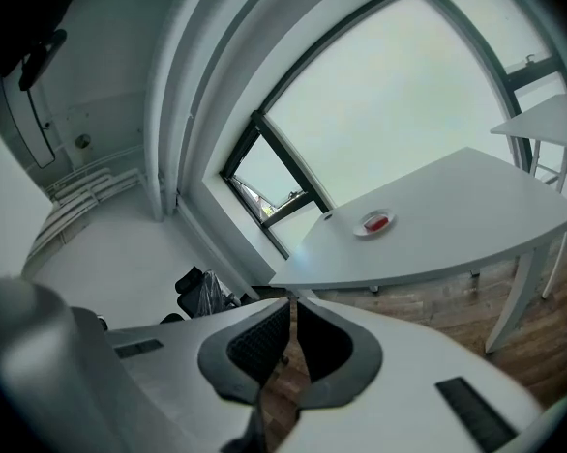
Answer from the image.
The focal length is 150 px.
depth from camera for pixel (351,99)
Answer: Its depth is about 0.550 m.
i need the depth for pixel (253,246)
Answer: Pixel (253,246) sits about 1.846 m away.
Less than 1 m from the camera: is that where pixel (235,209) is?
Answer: Nope.
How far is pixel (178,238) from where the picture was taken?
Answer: It's 2.229 m away.
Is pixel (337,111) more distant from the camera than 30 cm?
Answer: Yep.
